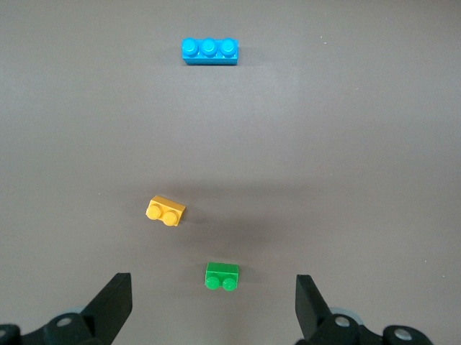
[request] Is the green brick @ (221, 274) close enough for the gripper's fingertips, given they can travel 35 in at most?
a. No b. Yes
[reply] b
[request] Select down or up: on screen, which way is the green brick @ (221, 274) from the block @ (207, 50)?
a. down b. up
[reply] a
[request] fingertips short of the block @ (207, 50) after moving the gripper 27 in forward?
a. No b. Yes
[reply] a
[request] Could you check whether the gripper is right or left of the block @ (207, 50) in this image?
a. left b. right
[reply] b
